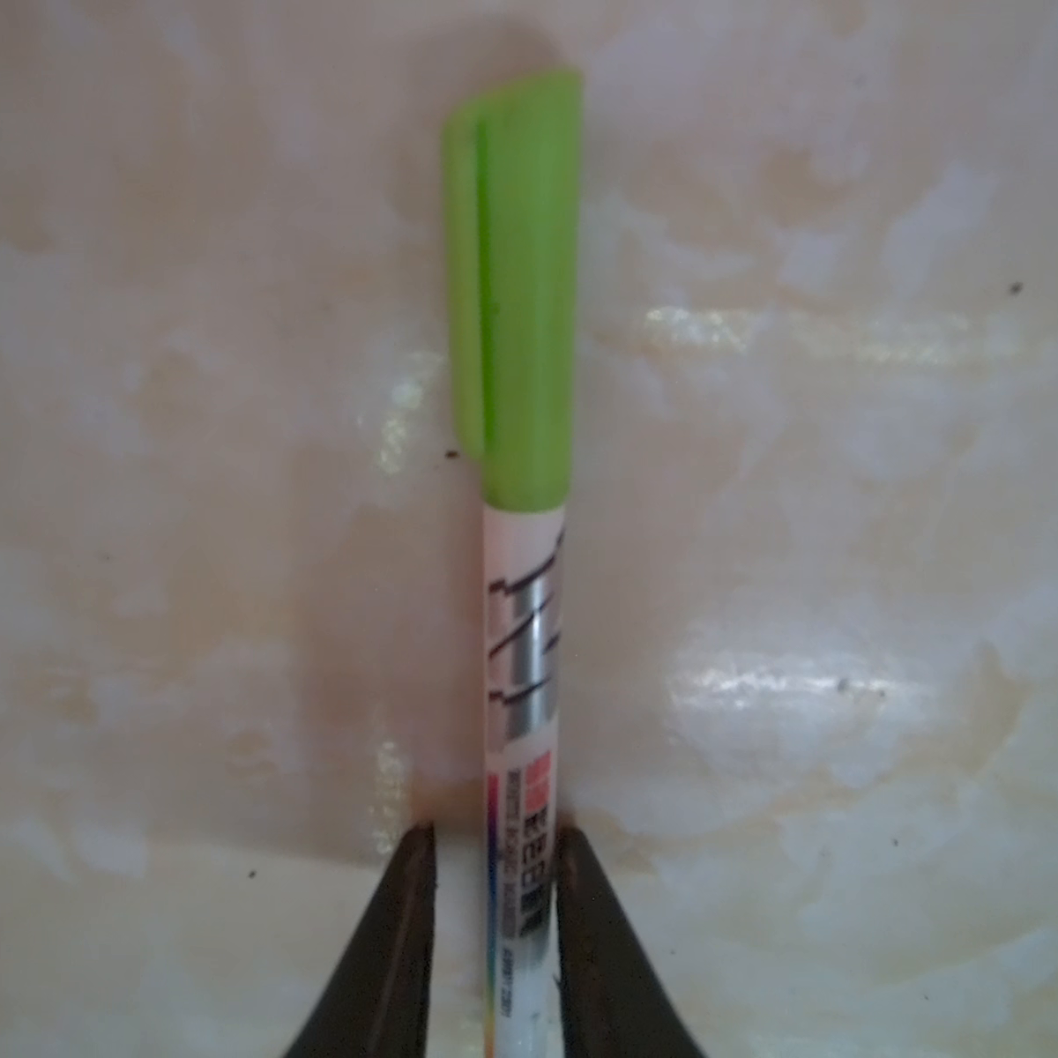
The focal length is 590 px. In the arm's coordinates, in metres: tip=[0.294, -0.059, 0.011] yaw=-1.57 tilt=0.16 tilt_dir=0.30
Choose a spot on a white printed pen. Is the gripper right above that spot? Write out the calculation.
White printed pen: pixel (522, 698)
Spot straight below the gripper: (489, 859)
Error right in the image ≈ 0.005 m
Error up in the image ≈ 0.033 m
Image right, in the arm's axes = (cos(yaw), sin(yaw)) = (cos(-1.57), sin(-1.57)) = (0.001, -1.000)
Image up, in the arm's axes = (-sin(yaw), cos(yaw)) = (1.000, 0.001)
Move = error right × image right + error up × image up = 0.005 × (0.001, -1.000) + 0.033 × (1.000, 0.001) = (0.033, -0.005) m
Goal = tip + move = (0.294, -0.059) + (0.033, -0.005) = (0.327, -0.064) m
Distance to move = √(0.033² + (-0.005)²) = 0.033 m
Lined up (within 0.02 m)? 0.033 ≥ 0.02, so no
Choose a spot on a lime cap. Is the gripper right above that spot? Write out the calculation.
Lime cap: pixel (526, 284)
Spot straight below the gripper: (489, 859)
Error right in the image ≈ 0.004 m
Error up in the image ≈ 0.080 m
Image right, in the arm's axes = (cos(yaw), sin(yaw)) = (cos(-1.57), sin(-1.57)) = (0.001, -1.000)
Image up, in the arm's axes = (-sin(yaw), cos(yaw)) = (1.000, 0.001)
Move = error right × image right + error up × image up = 0.004 × (0.001, -1.000) + 0.080 × (1.000, 0.001) = (0.080, -0.004) m
Goal = tip + move = (0.294, -0.059) + (0.080, -0.004) = (0.374, -0.063) m
Distance to move = √(0.080² + (-0.004)²) = 0.080 m
Lined up (within 0.02 m)? 0.080 ≥ 0.02, so no
